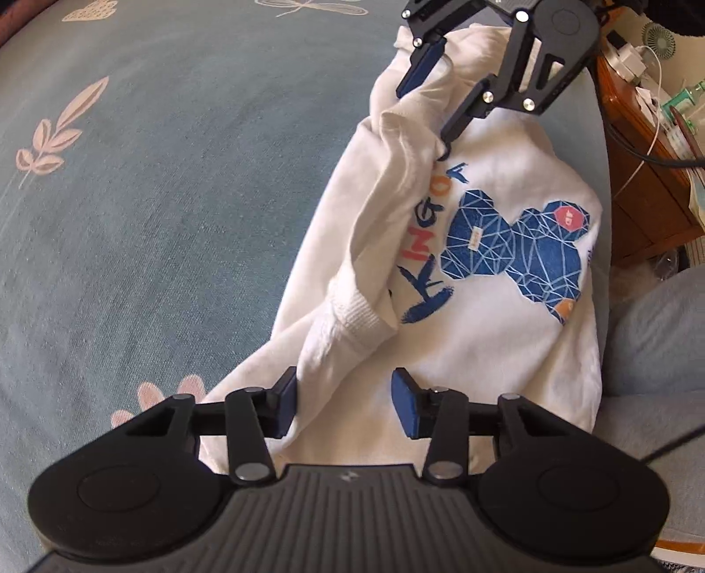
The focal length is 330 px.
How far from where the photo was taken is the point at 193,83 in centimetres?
20.3

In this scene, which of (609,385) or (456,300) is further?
(609,385)

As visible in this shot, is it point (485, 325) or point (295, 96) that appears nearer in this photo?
point (485, 325)

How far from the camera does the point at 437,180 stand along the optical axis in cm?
20.8

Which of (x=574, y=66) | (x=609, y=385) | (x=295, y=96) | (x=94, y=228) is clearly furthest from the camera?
(x=609, y=385)

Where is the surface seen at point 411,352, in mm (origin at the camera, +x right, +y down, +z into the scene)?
(34, 30, 174)

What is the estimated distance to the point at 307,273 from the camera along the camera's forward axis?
0.542ft

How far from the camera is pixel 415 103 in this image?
189 millimetres

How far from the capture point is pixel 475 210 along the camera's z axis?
0.204 meters

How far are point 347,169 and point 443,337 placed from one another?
112 millimetres

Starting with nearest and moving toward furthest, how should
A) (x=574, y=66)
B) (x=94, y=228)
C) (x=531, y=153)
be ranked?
(x=574, y=66)
(x=94, y=228)
(x=531, y=153)

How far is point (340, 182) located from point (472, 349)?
12.0 centimetres

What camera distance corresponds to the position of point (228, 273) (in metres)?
0.180

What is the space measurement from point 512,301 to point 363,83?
207 mm

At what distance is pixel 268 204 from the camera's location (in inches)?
7.62

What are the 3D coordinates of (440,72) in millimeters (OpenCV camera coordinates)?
(67, -164, 192)

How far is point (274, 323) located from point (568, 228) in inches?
8.32

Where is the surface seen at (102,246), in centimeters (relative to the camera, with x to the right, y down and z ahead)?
(-15.9, -3.3, 16.6)

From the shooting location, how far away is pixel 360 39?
0.246 metres

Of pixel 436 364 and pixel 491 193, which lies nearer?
pixel 436 364

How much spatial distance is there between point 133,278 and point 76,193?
0.094 m

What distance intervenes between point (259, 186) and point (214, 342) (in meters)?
0.100

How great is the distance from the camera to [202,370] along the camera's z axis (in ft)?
0.540
